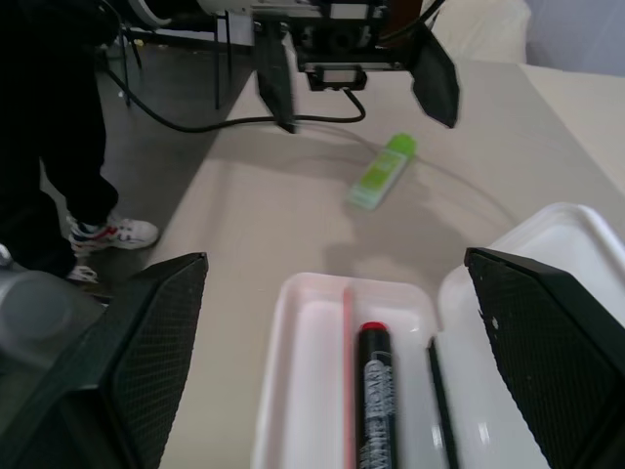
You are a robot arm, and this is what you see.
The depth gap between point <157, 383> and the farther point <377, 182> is 25.6cm.
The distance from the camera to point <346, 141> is 37.6cm.
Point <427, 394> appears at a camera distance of 20.2cm.
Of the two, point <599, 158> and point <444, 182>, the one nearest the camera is point <444, 182>.
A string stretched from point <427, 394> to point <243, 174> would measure 21.8cm.
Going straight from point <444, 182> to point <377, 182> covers 6.6cm.
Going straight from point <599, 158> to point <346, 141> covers 26.9cm.
